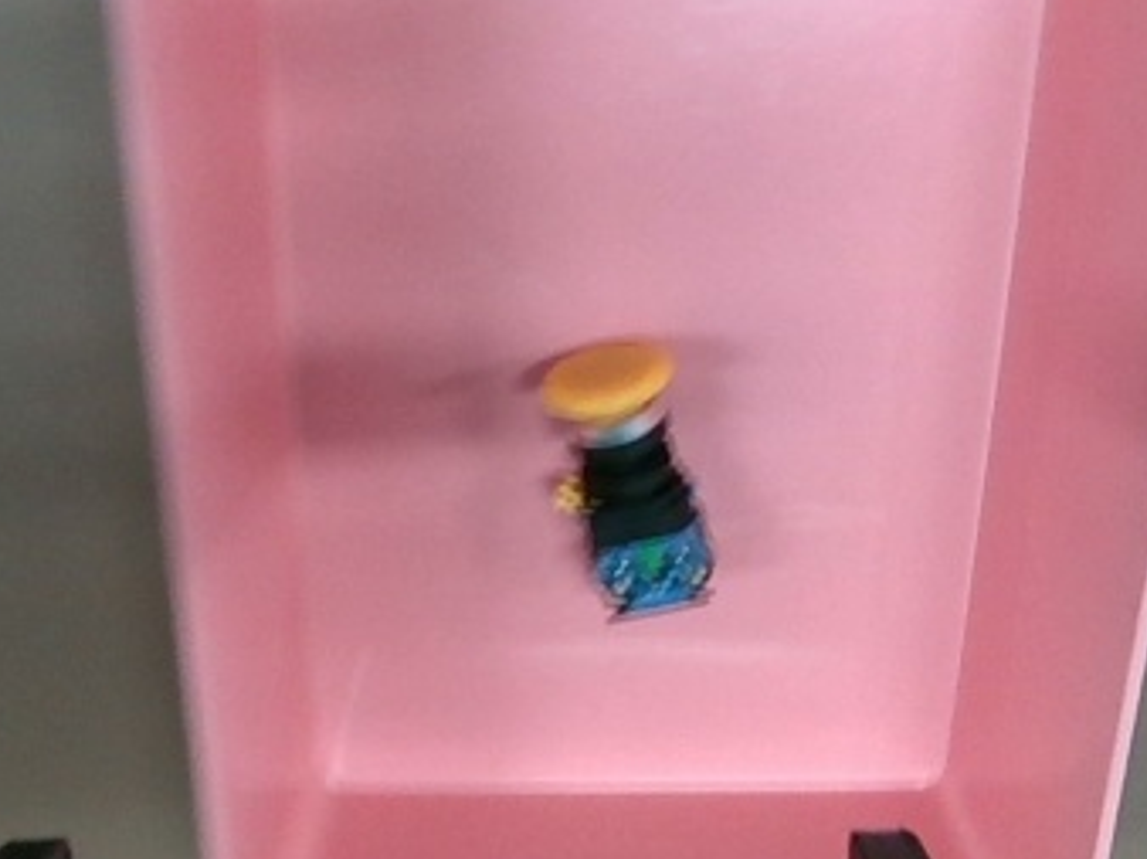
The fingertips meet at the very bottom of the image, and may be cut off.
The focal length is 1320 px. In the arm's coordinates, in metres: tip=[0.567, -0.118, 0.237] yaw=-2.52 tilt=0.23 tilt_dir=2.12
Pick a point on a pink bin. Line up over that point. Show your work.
Pink bin: at (856, 110)
Where the gripper would land: (519, 298)
Gap right in the image ≈ 0.099 m
Gap up in the image ≈ 0.056 m
Image right, in the arm's axes = (cos(yaw), sin(yaw)) = (cos(-2.52), sin(-2.52)) = (-0.813, -0.582)
Image up, in the arm's axes = (-sin(yaw), cos(yaw)) = (0.582, -0.813)
Move = gap right × image right + gap up × image up = 0.099 × (-0.813, -0.582) + 0.056 × (0.582, -0.813) = (-0.048, -0.103) m
Target = tip + move = (0.567, -0.118) + (-0.048, -0.103) = (0.519, -0.221) m
Distance to move = √((-0.048)² + (-0.103)²) = 0.114 m
Lined up before moving (within 0.02 m)? 0.114 ≥ 0.02, so no
